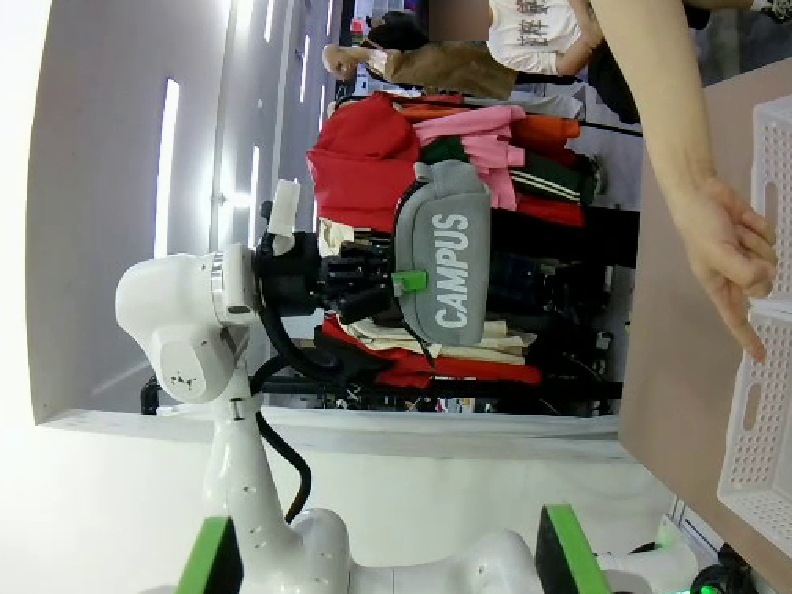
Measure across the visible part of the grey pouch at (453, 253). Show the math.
True span ≈ 9.9 cm
Edge pixels: (395, 253), (489, 253)
Apparent span = 489 − 395 = 94 px
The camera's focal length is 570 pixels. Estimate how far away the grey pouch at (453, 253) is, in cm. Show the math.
Depth = focal length × true span ÷ apparent span = 570 × 9.9 ÷ 94 = 60.0 cm
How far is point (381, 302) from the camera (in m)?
0.596
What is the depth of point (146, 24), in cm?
232.7
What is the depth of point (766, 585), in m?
0.653
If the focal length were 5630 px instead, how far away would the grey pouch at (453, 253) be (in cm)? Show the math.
Depth = focal length × true span ÷ apparent span = 5630 × 9.9 ÷ 94 = 592.9 cm
